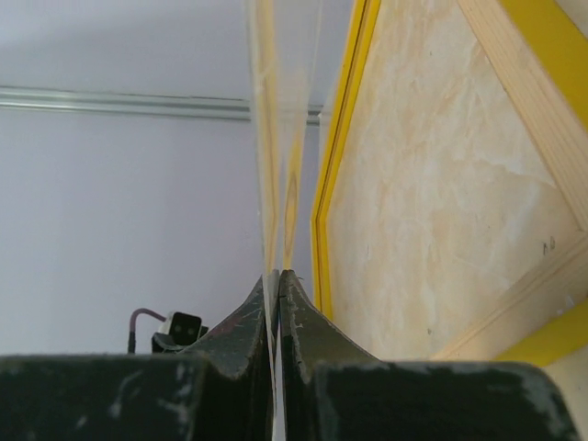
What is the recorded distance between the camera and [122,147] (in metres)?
0.72

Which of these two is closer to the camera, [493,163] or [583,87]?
[583,87]

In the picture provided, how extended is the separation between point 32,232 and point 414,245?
70.0cm

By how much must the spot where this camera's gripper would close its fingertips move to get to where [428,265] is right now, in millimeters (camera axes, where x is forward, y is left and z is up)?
(70, -79, -4)

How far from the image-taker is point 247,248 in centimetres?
71.7

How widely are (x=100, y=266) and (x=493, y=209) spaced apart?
685 millimetres

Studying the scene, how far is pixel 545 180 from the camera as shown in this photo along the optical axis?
13.0cm

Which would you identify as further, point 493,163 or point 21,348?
point 21,348

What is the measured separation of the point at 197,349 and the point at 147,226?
67.6cm

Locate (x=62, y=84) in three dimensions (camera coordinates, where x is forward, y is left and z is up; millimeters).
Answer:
(690, 408, 240)

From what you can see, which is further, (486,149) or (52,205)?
(52,205)

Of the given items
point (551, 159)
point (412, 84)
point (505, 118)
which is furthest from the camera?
point (412, 84)

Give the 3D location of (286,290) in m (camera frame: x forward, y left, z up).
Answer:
(0.120, 0.002, -0.021)

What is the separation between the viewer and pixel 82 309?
2.234 ft

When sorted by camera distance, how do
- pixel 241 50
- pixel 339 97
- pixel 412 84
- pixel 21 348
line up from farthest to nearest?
pixel 21 348, pixel 241 50, pixel 339 97, pixel 412 84

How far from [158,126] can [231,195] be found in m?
0.19

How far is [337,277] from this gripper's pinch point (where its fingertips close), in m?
0.34

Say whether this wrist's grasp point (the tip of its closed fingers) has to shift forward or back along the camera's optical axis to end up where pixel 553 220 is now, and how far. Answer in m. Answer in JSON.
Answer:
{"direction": "back", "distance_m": 0.023}

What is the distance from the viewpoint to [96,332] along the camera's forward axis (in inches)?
26.70

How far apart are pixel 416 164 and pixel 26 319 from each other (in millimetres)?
716

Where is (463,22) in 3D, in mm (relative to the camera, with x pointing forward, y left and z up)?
(192, -82, 96)

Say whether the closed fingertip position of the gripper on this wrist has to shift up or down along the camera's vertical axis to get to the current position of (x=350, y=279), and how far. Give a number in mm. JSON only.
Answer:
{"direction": "down", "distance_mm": 39}

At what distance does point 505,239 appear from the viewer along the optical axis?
0.15 meters

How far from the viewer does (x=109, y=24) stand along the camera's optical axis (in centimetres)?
51.4

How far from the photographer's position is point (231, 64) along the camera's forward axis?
23.72 inches

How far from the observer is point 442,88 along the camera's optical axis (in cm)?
21.2

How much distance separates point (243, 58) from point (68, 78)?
323 mm
